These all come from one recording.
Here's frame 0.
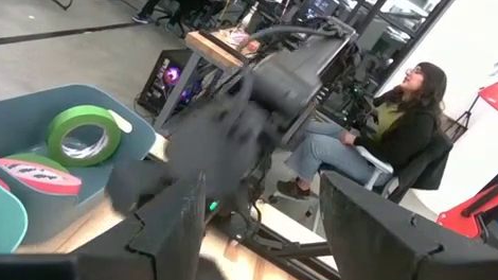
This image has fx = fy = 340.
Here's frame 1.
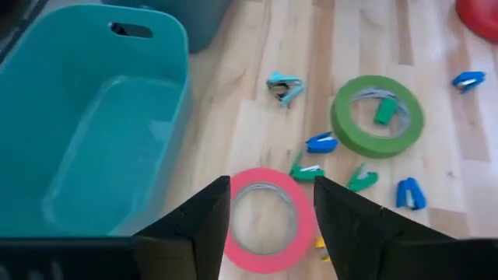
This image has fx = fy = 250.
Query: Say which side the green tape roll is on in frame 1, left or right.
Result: Right
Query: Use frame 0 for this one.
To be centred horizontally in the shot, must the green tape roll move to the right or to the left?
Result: Right
